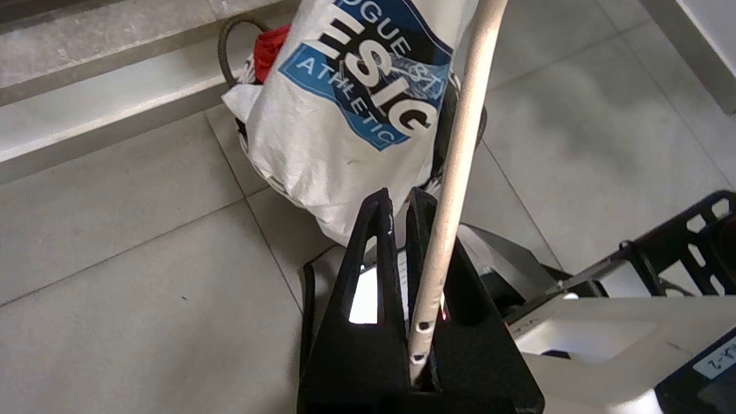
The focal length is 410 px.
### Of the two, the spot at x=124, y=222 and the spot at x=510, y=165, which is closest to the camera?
Comparing how far the spot at x=124, y=222 and the spot at x=510, y=165 are from the camera, the nearer is the spot at x=124, y=222.

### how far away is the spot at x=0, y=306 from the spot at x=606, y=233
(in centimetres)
The 3D distance between the spot at x=606, y=233 and the spot at x=0, y=306 comes to 140.2 cm.

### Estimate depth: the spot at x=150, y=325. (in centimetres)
Looking through the camera, the spot at x=150, y=325 is about 83.5 cm away.

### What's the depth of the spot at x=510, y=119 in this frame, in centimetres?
The picture puts the spot at x=510, y=119 at a depth of 114.0 cm.

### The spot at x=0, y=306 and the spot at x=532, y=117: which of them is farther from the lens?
Between the spot at x=0, y=306 and the spot at x=532, y=117, the greater distance from the camera belongs to the spot at x=532, y=117.

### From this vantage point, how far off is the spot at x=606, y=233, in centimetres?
The spot at x=606, y=233 sits 108.1 cm from the camera.

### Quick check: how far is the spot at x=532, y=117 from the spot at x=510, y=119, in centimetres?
A string stretched from the spot at x=532, y=117 to the spot at x=510, y=119 would measure 6.9 cm.

